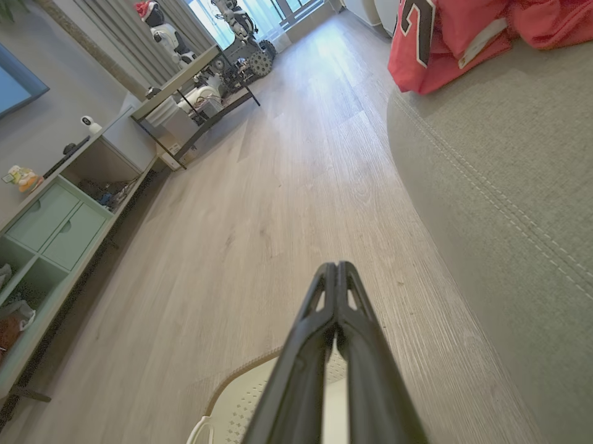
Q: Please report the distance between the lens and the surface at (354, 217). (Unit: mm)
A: Close to 842 millimetres.
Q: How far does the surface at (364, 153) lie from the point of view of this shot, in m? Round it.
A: I'd estimate 1.03 metres.
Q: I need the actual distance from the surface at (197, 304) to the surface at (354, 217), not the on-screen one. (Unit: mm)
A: About 594 millimetres apart.
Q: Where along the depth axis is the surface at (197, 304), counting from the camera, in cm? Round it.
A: The camera is 105 centimetres from the surface at (197, 304).
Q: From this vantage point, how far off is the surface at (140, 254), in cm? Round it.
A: Roughly 170 centimetres from the viewpoint.
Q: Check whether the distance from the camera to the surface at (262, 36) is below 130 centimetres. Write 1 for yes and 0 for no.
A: 0
